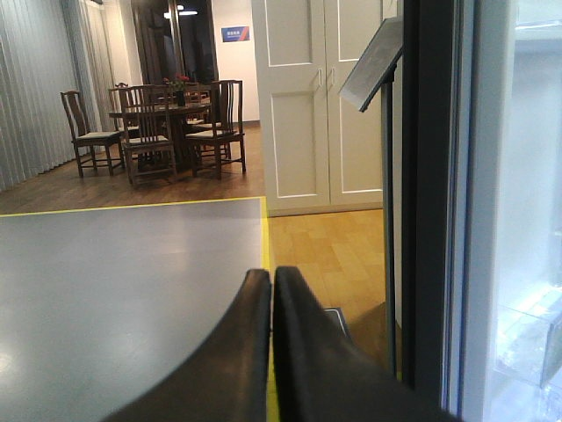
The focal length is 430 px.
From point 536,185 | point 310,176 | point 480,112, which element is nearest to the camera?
point 480,112

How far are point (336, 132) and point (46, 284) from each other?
2179 millimetres

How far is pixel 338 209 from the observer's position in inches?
136.37

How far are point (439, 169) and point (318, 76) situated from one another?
2.829 m

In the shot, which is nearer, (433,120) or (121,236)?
(433,120)

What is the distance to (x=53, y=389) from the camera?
1.610 m

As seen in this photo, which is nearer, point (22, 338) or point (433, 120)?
point (433, 120)

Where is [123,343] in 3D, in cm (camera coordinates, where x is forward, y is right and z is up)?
(186.3, -62.9, -65.1)

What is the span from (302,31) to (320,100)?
1.648 ft

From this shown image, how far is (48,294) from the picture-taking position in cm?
238.5

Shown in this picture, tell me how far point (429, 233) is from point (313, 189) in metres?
2.960

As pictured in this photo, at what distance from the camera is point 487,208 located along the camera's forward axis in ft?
1.513

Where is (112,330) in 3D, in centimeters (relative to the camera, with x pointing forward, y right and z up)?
(196.9, -71.2, -62.8)

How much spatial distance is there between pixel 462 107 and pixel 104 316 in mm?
2050

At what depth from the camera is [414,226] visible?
517mm

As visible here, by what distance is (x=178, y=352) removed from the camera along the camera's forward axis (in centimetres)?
175.7

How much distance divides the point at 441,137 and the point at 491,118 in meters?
0.049

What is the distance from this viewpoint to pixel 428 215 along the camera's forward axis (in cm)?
49.1

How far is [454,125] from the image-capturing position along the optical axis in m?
0.453

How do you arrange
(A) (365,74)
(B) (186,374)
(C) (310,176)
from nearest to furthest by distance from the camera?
1. (B) (186,374)
2. (A) (365,74)
3. (C) (310,176)

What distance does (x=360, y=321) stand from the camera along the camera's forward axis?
1.932 metres

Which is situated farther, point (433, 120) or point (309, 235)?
point (309, 235)

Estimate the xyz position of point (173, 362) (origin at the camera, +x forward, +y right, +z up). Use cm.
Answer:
(170.1, -38.0, -66.9)
